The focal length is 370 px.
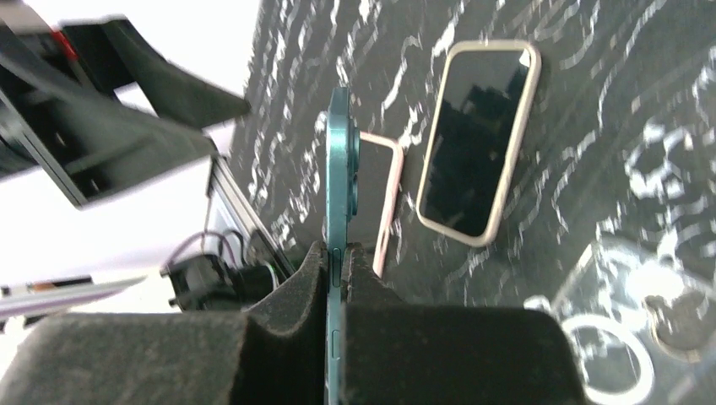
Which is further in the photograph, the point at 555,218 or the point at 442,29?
the point at 442,29

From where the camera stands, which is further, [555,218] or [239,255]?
[239,255]

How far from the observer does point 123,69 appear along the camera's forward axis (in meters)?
0.275

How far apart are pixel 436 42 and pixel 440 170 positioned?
115mm

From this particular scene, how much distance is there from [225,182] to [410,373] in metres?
0.732

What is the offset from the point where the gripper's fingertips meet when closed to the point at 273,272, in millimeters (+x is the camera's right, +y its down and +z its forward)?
(-119, 81, 392)

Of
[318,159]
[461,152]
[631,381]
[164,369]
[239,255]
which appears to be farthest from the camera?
[239,255]

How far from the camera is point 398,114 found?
1.183ft

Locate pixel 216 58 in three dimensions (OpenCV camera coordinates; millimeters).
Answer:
(-239, -249, 613)

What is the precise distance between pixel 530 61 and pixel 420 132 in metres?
0.114

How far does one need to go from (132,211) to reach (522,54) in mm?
722

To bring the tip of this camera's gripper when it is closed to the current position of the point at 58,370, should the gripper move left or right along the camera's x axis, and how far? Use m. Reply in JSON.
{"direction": "left", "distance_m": 0.017}

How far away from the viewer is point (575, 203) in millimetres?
243

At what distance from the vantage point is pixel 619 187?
22.4cm

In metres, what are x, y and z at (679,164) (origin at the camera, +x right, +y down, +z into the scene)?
(0.178, -0.023, 0.201)

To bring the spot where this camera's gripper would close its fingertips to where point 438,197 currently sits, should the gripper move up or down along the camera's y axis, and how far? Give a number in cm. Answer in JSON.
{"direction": "up", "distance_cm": 2.6}

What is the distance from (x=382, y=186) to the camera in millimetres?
374

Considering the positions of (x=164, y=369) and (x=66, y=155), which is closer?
(x=164, y=369)

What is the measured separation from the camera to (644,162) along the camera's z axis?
0.700 ft

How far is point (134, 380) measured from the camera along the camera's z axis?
30 millimetres

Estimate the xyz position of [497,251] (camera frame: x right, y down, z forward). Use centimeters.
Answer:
(10.9, 3.5, 28.7)

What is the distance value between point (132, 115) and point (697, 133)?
12.18 inches

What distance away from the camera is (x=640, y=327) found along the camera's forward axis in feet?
0.716

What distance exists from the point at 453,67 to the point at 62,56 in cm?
27.6

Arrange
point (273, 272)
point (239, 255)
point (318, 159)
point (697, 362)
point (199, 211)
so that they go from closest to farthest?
point (697, 362), point (318, 159), point (273, 272), point (239, 255), point (199, 211)

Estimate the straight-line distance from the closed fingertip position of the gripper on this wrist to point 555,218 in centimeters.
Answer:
17.8

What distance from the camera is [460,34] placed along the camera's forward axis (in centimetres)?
30.4
